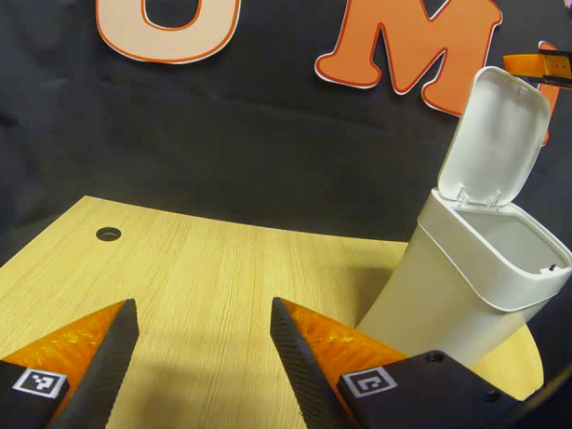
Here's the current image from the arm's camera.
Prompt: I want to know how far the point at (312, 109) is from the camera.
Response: About 49.8 centimeters

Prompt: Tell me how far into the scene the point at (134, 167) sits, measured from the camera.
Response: About 53.1 centimeters

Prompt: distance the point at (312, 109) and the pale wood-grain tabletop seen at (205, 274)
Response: About 38.5 centimeters

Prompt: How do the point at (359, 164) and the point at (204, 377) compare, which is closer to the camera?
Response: The point at (204, 377)

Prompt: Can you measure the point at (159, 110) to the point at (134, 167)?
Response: About 15.0 centimeters

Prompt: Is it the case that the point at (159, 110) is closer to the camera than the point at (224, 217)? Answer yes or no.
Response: Yes

